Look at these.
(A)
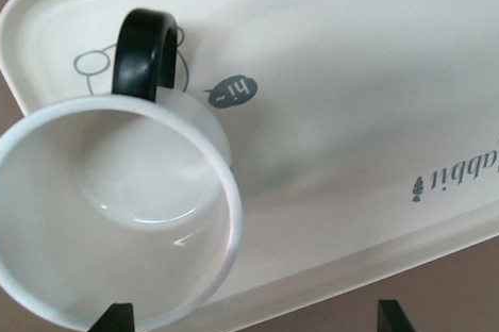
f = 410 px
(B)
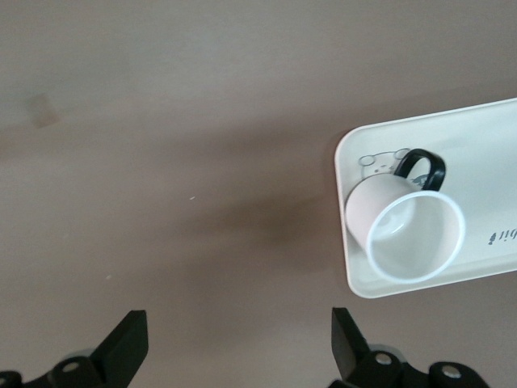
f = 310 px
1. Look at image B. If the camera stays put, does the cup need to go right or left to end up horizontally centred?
Left.
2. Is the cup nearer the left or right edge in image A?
Left.
